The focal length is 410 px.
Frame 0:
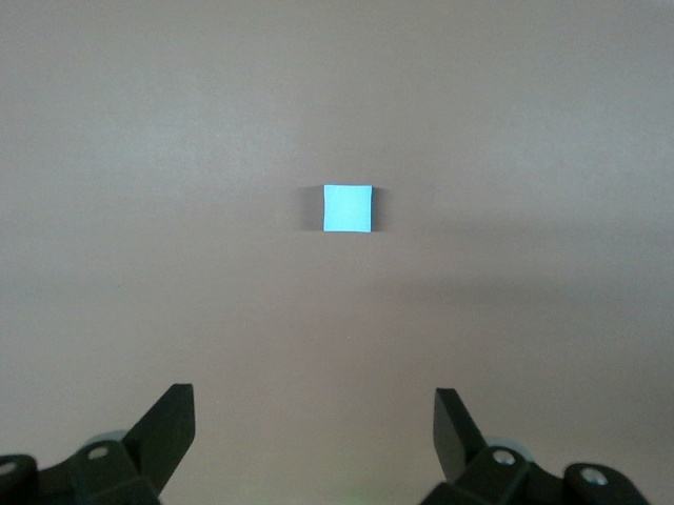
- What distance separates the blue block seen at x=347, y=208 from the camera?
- around 524 mm
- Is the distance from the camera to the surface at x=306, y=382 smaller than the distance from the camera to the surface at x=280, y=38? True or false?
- false
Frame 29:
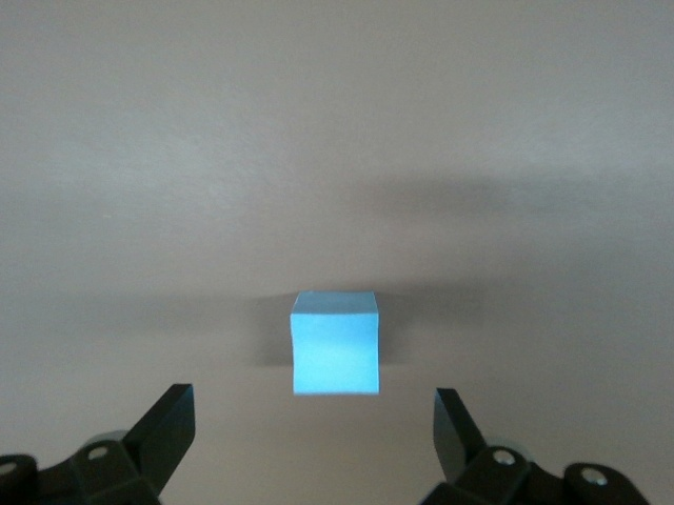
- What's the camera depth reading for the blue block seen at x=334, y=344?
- around 281 mm
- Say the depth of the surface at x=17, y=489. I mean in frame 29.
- around 93 mm
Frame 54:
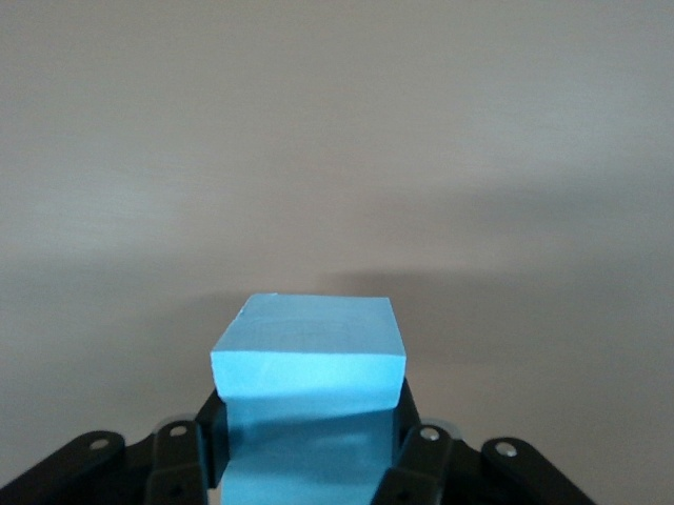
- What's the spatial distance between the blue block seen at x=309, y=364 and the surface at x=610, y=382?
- around 241 mm
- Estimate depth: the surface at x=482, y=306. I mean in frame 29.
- around 337 mm
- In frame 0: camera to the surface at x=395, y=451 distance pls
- around 647 mm
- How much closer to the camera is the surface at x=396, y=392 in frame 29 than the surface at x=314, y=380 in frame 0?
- 279 mm
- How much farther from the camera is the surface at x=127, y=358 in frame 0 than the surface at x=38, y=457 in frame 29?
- 267 mm
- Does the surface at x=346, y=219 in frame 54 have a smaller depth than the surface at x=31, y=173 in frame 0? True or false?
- true
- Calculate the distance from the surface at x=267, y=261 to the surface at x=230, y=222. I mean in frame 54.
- around 33 mm
